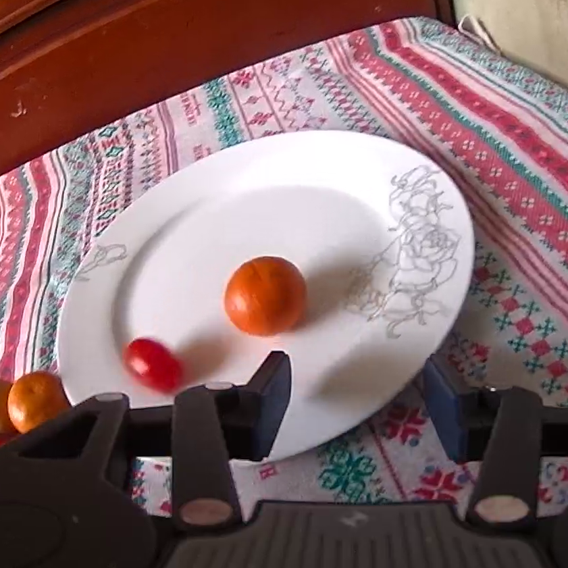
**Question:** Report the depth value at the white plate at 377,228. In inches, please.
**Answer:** 9.4

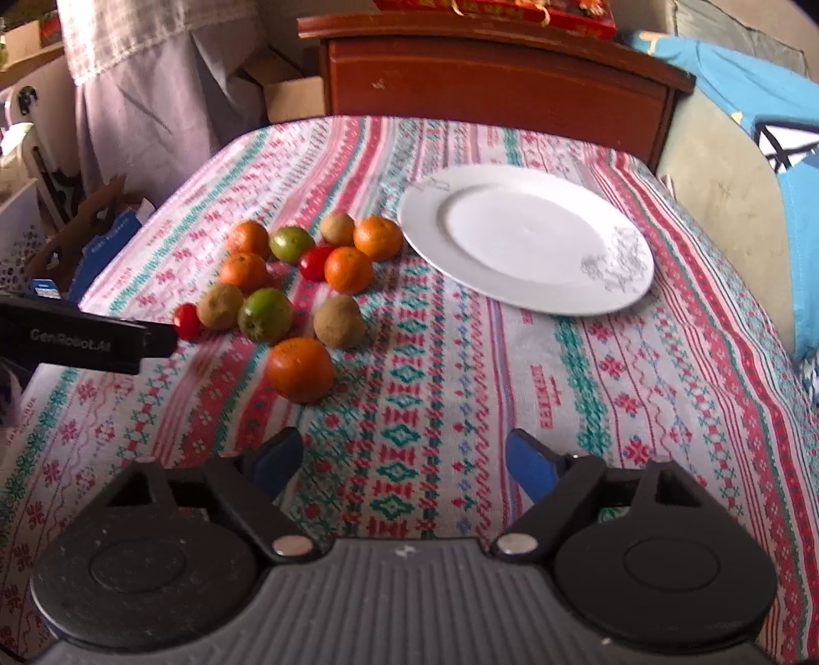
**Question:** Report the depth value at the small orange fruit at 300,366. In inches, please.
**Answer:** 6.7

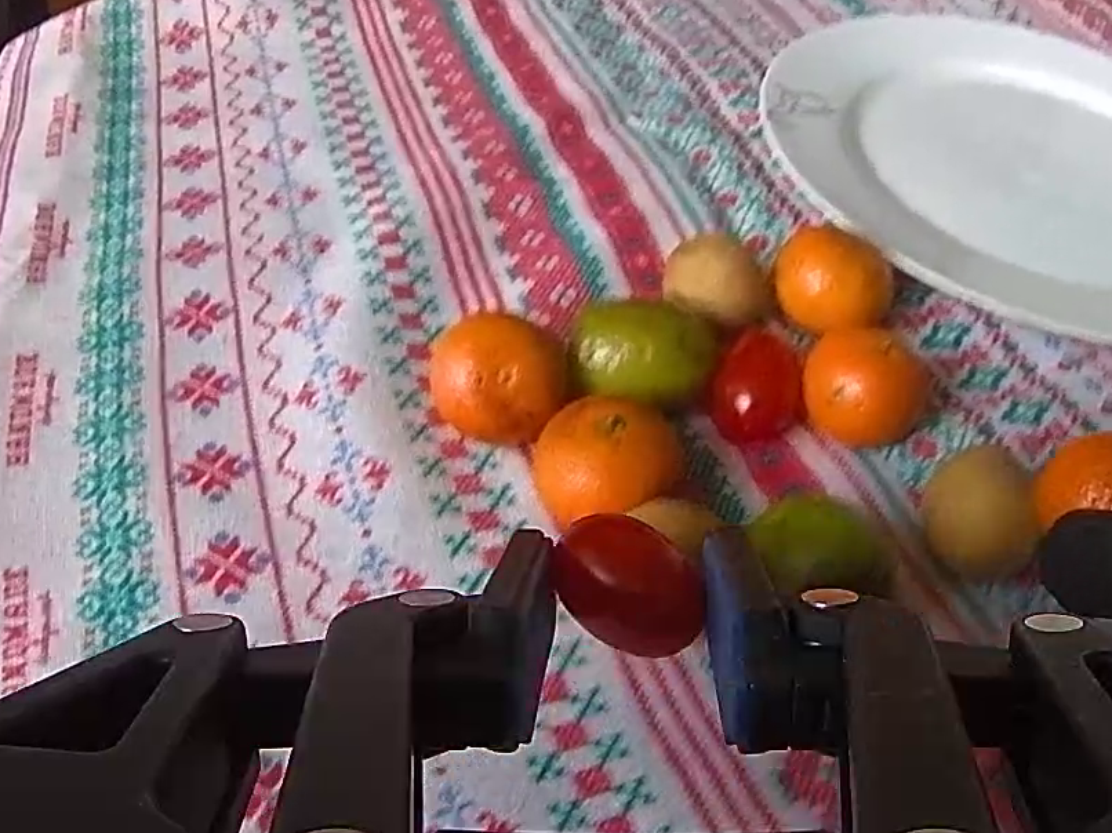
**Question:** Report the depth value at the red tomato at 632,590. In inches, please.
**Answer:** 5.5

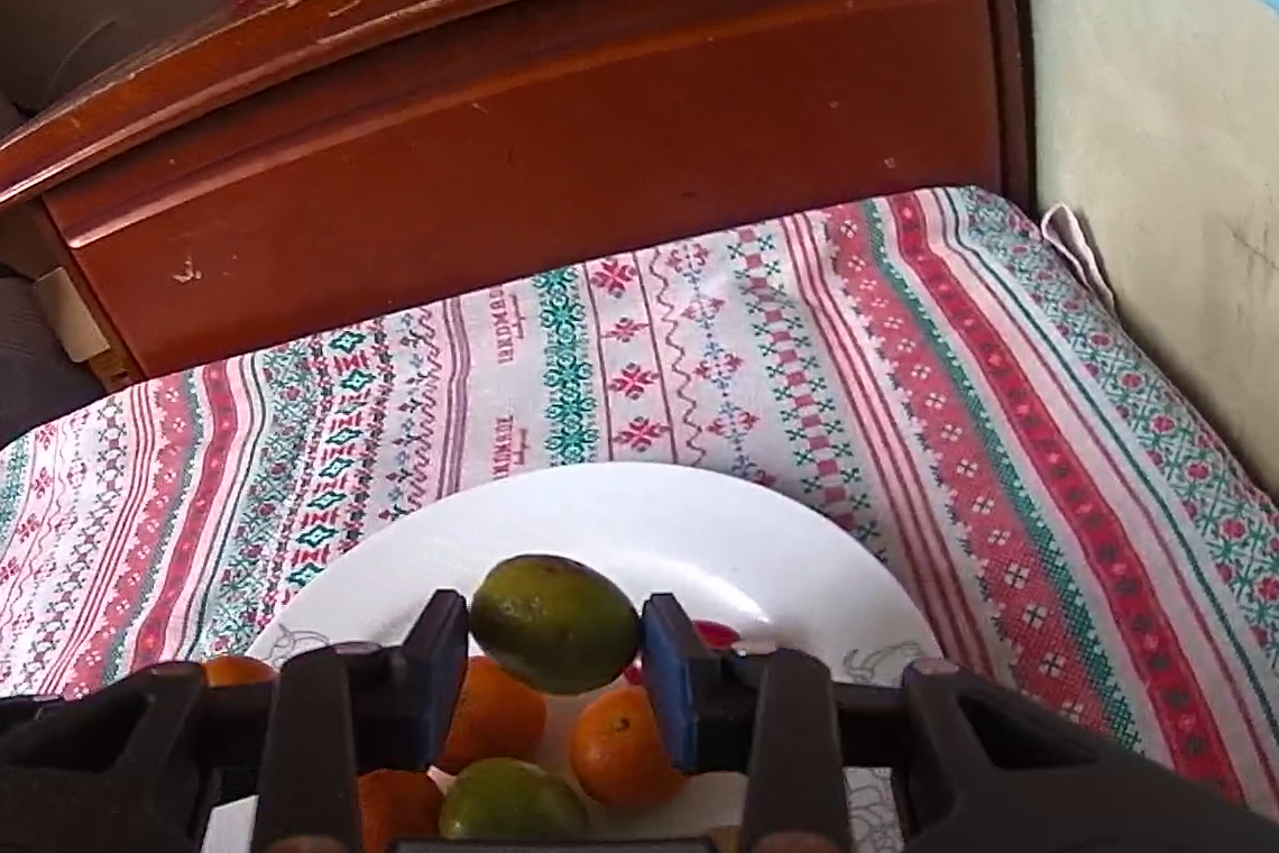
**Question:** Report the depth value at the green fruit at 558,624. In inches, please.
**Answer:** 5.3

